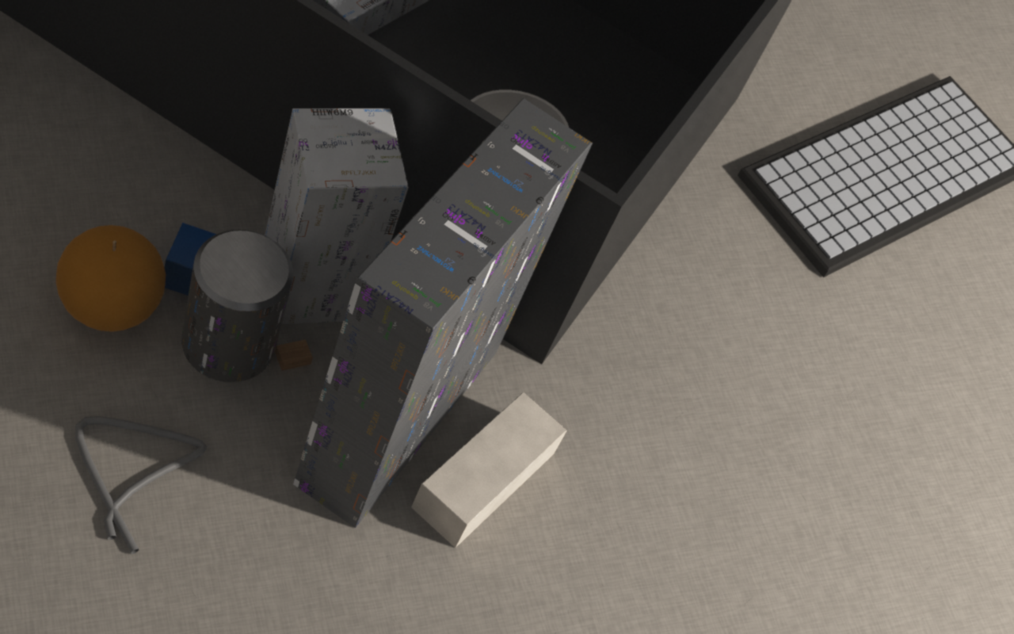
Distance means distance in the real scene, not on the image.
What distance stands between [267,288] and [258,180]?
0.219 m

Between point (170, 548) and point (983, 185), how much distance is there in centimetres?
87.6

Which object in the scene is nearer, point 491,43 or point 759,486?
point 759,486

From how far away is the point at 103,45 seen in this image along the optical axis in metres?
1.387

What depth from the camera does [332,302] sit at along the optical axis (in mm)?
1311

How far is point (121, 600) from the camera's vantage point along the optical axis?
3.809 feet

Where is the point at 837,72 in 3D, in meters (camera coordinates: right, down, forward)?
(0.337, -0.249, 1.661)

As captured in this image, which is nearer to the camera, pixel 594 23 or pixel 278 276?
pixel 278 276

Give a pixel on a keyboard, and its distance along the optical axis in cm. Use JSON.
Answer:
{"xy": [882, 174], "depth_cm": 157.1}

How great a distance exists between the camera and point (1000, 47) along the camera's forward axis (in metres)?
1.748

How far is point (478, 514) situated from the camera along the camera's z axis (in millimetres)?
1227

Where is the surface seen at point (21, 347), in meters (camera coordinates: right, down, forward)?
(-0.373, 0.023, 1.253)

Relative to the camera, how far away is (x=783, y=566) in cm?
131.6

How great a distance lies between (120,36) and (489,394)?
43.1cm

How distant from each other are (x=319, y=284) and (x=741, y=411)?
38.0cm

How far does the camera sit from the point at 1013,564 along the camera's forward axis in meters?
1.375

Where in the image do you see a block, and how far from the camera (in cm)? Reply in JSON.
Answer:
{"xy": [488, 469], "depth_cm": 125.0}

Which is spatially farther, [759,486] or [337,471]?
[759,486]

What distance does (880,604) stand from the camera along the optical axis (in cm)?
132.0
